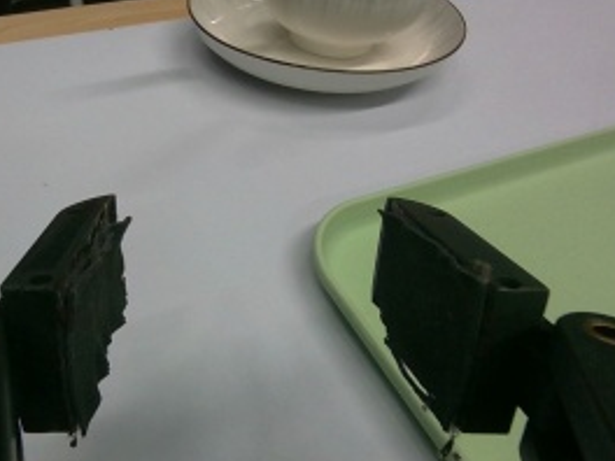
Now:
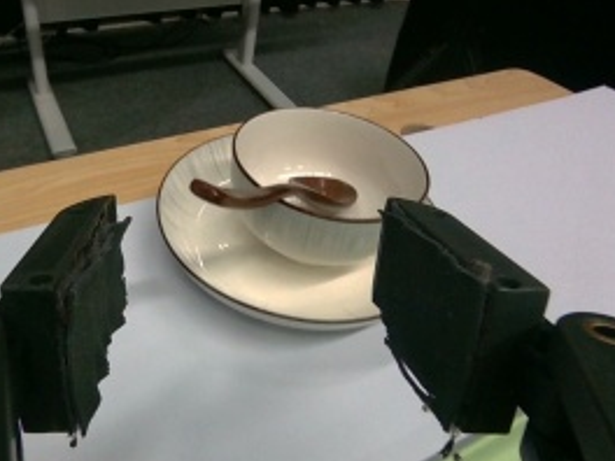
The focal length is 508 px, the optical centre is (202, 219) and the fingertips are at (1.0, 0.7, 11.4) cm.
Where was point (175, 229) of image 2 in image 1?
[205, 24]
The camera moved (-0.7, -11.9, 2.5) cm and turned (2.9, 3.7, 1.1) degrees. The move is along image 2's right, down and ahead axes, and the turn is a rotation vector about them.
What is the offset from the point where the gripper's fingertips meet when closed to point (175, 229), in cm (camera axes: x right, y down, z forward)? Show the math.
In image 1: (205, 24)
Lens distortion: small
With the camera's turn undone = (205, 24) rotated by (-2.9, -3.7, -1.1) degrees = (169, 53)
Disparity in y = 53 − 229 = -176 px
Pixels from centre = 53 − 219 = -166 px
Depth = (focal length × move down − pixels from centre × move ahead) / disparity = (508 × (-11.9) − (-166) × 2.5) / (-176) = (-6045.2 − (-415)) / (-176) = -5630.2 / (-176) = 32.0 cm
Right of the camera = (x − centre x) × depth / focal length = (175 − 202) × 32.0 / 508 = -1.7 cm
Down from the camera = (y − centre y) × depth / focal length = (229 − 219) × 32.0 / 508 = 0.6 cm
Offset = (right, down, depth) − fingertips = (-1.7, 0.6, 32.0) − (1.0, 0.7, 11.4) = (-2.7, -0.1, 20.6) cm
Would closing now pinch that exact spot? no
